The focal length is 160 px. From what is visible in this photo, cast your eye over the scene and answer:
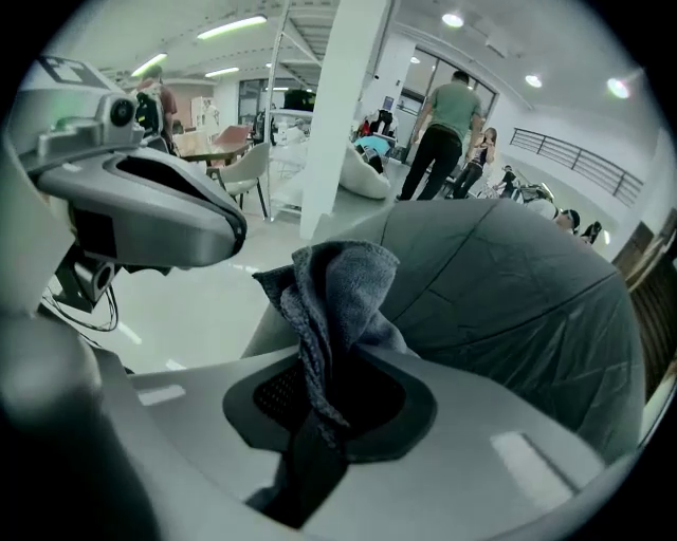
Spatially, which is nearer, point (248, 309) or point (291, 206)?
point (248, 309)

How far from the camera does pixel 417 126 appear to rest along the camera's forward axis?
167.84 inches

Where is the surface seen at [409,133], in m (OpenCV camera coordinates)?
(2.697, -4.799, 4.556)

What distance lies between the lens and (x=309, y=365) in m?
0.077

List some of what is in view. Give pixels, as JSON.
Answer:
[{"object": "white pillar", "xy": [345, 106]}, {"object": "dark grey cloth", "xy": [339, 291]}]

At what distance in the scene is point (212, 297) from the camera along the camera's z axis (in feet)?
3.347

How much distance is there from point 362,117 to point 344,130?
207.00 inches

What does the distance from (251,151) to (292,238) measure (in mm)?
814

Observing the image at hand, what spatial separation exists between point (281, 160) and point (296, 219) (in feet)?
2.048

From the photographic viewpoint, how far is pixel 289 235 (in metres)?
1.514

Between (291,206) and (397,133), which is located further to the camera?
(397,133)

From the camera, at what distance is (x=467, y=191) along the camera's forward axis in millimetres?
2549

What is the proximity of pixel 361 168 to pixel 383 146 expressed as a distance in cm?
237.4

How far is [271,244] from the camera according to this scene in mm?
1401

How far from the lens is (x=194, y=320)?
895 mm

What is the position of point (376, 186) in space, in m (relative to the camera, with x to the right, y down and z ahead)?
(0.442, -0.867, 1.632)

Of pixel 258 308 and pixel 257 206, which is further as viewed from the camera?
pixel 257 206

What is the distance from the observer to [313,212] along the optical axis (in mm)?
1289
